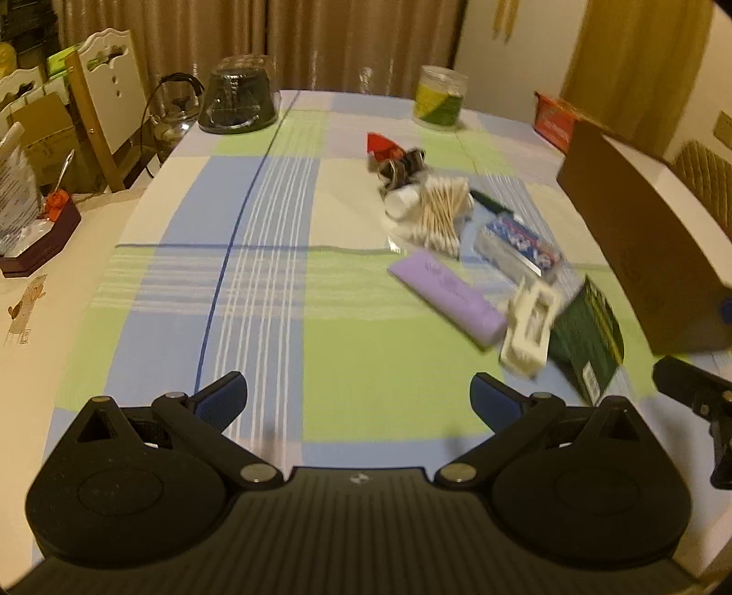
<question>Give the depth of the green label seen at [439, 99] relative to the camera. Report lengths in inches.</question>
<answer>Approx. 18.5 in</answer>
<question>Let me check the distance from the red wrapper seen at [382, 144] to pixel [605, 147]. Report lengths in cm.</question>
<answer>Approx. 30.4 cm</answer>
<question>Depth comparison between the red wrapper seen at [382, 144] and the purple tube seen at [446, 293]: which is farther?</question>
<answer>The red wrapper</answer>
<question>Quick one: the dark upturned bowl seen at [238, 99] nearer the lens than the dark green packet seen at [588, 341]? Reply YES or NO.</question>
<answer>NO</answer>
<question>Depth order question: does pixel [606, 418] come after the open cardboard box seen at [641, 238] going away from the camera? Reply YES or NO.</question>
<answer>NO</answer>
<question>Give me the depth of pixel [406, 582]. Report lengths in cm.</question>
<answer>Approx. 3.5 cm</answer>
